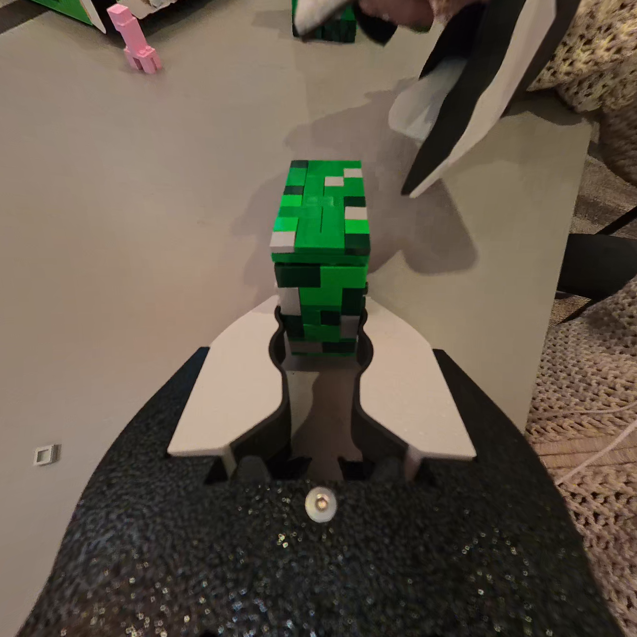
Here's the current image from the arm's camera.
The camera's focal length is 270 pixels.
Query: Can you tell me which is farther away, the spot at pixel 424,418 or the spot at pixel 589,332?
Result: It would be the spot at pixel 589,332.
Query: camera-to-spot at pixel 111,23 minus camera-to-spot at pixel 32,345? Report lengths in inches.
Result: By about 5.2 in.
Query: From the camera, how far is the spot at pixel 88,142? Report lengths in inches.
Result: Its depth is about 8.5 in.
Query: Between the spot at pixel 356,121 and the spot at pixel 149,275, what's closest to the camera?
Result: That would be the spot at pixel 149,275.
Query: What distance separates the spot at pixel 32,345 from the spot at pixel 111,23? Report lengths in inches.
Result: I get 14.1 in.
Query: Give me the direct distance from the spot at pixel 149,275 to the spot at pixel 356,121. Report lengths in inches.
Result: Straight line: 8.3 in.
